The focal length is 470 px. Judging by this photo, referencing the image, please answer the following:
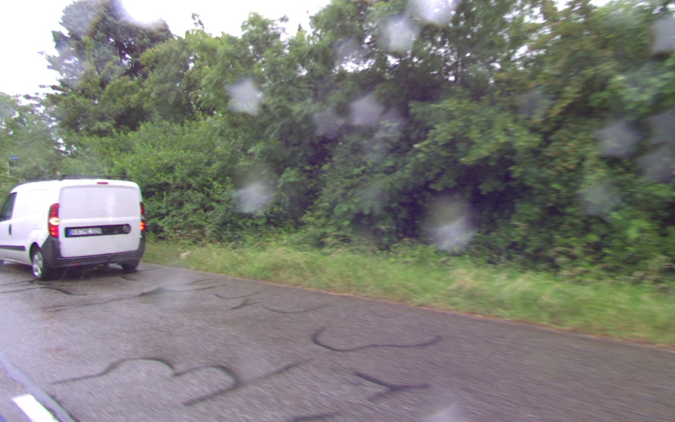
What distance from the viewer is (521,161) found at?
765 centimetres

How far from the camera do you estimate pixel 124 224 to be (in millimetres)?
9354

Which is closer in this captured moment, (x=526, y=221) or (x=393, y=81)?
(x=526, y=221)

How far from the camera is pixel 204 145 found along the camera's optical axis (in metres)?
11.9

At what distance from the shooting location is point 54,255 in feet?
28.2

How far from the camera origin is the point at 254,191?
1099cm

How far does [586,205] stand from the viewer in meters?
6.98

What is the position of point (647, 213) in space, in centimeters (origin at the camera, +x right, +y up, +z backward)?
(446, -5, -655)

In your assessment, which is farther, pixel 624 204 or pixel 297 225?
pixel 297 225

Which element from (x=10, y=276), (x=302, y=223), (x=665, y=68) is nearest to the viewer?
(x=665, y=68)

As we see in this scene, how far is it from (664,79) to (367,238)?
546cm

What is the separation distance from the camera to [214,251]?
1012 cm

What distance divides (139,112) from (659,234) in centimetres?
2138

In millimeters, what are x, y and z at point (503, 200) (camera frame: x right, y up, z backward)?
(3133, 187, -8746)

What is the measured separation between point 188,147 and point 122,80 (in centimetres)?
919

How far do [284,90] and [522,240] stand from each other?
5.25 m

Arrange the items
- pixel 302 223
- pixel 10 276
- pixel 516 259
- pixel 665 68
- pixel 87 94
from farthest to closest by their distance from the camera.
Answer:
pixel 87 94 > pixel 302 223 > pixel 10 276 > pixel 516 259 > pixel 665 68

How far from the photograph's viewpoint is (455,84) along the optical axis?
901cm

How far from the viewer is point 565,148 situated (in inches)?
280

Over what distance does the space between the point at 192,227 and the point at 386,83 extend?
5.94 metres

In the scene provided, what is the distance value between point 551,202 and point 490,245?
1.26 metres

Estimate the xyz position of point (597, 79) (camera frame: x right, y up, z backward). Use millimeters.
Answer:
(4096, 2010, -7117)
